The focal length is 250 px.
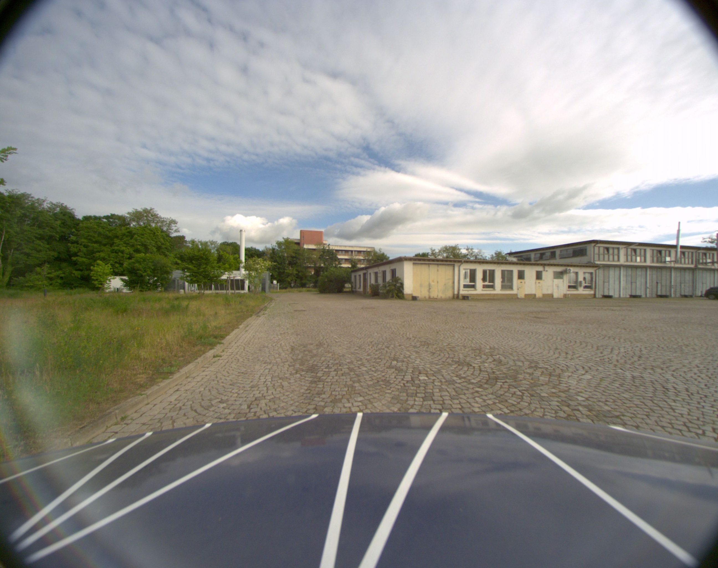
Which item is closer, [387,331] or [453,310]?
[387,331]

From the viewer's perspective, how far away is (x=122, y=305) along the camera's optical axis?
1280 cm

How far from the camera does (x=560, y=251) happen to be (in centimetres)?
3592

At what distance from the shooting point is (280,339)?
25.9 ft

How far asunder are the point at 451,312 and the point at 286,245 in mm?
62354

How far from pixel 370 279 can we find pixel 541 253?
2682 centimetres

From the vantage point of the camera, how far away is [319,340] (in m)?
7.63

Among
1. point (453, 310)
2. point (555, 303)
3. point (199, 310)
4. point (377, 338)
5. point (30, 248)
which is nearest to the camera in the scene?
point (377, 338)

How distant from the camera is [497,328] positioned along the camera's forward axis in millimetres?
9118

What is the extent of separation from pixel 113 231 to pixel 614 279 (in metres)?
82.2

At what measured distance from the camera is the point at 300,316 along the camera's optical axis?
526 inches

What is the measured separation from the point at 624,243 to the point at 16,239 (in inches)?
3765

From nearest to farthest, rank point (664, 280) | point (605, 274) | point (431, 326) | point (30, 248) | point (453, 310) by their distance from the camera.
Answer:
point (431, 326), point (453, 310), point (605, 274), point (664, 280), point (30, 248)

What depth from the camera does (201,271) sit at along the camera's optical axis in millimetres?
17825

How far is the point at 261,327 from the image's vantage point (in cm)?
1000

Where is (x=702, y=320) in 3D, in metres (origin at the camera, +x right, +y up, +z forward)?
(15.99, -1.57, 11.80)

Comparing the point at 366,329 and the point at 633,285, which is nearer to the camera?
the point at 366,329

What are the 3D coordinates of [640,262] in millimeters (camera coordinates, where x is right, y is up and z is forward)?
(38047, 3294, 34281)

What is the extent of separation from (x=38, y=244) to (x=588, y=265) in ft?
293

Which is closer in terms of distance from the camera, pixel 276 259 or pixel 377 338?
pixel 377 338

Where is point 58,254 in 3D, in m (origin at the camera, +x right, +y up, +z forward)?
(-58.60, 6.28, 49.00)

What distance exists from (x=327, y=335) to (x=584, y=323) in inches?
417

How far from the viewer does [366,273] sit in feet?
126
